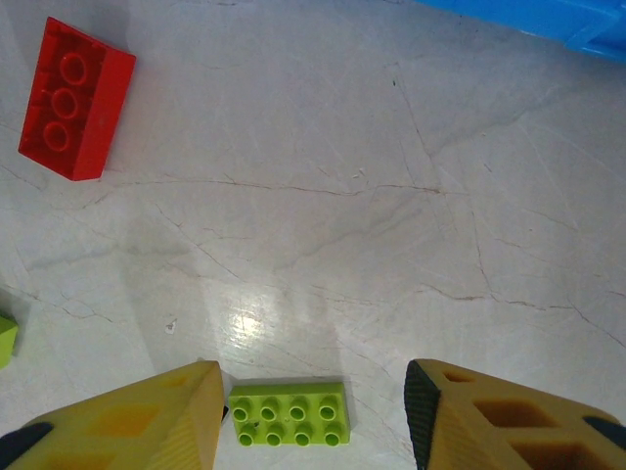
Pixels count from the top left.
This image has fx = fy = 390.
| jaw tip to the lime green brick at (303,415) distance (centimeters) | 12.2 |
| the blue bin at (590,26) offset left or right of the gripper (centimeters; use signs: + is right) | 8.3 |
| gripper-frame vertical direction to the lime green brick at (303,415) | down |
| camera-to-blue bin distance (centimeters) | 11.4 |
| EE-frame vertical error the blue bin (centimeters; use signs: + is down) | -7.8 |
